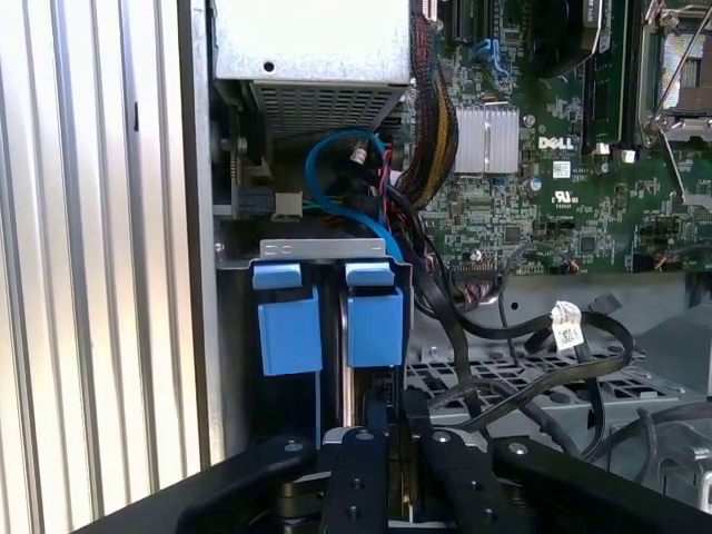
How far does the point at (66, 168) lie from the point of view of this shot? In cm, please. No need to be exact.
29 centimetres
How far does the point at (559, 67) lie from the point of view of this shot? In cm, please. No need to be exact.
25 centimetres
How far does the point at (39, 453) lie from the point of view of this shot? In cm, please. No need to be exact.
30 centimetres
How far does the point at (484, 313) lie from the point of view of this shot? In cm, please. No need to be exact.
32 centimetres
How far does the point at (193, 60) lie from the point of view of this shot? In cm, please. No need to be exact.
13 centimetres
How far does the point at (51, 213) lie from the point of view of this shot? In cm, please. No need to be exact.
29 centimetres
